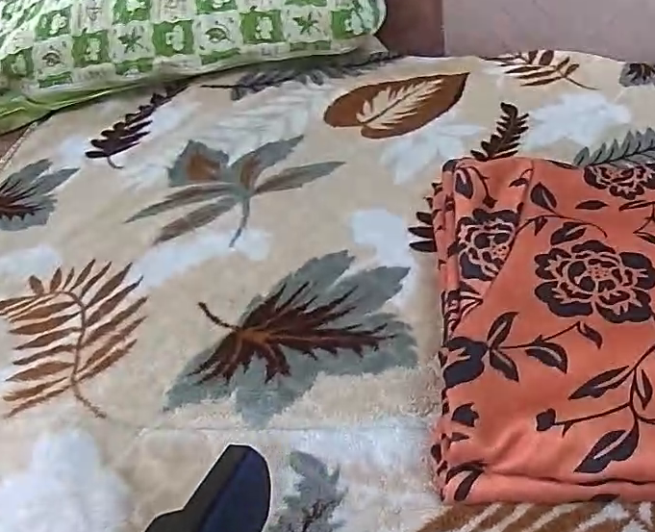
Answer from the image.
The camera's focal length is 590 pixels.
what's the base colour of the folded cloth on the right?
Orange
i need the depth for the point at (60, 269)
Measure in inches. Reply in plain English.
It's 18.2 in away.
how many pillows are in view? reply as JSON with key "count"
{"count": 1}
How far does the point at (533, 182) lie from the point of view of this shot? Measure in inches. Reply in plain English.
I'd say 15.5 in.
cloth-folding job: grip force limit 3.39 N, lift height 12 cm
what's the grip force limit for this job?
The grip force limit is 3.39 N.
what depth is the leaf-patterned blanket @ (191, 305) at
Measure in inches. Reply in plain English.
I'd say 16.2 in.
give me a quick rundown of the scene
A bed or similar surface is covered by a beige blanket with leaf prints, with a patterned pillow at the top left. A folded floral cloth lies on the right, and a dark gripper finger pokes in from the bottom edge.
